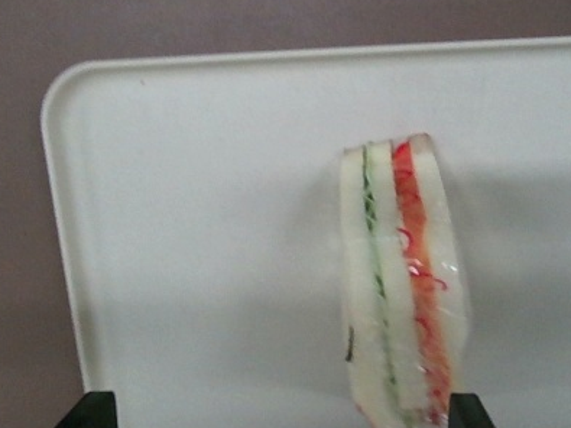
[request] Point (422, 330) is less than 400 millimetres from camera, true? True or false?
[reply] True.
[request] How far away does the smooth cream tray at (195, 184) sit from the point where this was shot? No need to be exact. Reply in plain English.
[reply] Its depth is about 313 millimetres.
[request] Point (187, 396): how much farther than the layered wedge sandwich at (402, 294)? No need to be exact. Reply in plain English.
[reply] Point (187, 396) is 88 millimetres farther back.
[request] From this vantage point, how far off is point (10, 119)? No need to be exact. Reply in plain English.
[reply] 321 millimetres.
